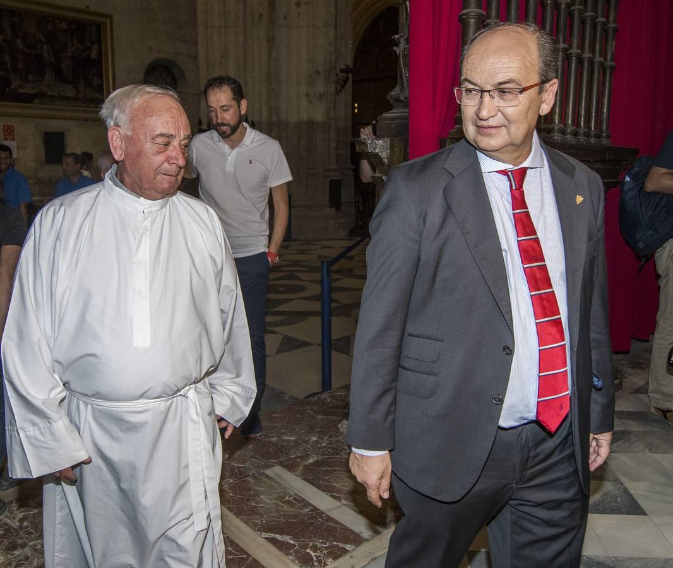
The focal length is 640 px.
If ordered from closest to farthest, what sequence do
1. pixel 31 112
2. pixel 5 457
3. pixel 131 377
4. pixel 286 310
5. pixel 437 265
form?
1. pixel 437 265
2. pixel 131 377
3. pixel 5 457
4. pixel 286 310
5. pixel 31 112

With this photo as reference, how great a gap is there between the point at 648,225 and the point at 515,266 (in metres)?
2.73

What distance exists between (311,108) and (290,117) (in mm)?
462

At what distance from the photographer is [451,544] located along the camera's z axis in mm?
1590

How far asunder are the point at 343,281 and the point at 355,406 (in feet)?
22.6

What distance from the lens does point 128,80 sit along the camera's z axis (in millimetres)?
12648

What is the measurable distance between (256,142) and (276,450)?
1.70 metres

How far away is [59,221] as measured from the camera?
5.90 ft

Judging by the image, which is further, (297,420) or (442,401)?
(297,420)

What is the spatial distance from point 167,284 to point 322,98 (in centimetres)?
1190

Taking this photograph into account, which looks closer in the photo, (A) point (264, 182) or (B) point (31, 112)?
(A) point (264, 182)

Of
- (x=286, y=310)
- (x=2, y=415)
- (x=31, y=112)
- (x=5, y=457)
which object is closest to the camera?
(x=2, y=415)

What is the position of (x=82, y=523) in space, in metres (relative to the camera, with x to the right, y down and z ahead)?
(-0.77, 0.72, 1.92)

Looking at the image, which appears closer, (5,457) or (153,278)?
(153,278)

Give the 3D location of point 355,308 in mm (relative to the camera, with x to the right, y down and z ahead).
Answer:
(207, 268, 6840)

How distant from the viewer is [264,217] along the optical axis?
367 centimetres

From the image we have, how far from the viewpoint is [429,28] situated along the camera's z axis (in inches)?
119

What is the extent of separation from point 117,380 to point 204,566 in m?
0.63

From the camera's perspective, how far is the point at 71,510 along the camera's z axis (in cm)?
193

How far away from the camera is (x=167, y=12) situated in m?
12.9

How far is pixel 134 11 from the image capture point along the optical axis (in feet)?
41.1

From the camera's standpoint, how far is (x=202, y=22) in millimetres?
13031

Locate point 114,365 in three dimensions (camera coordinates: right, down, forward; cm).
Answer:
(-62, 23, 177)
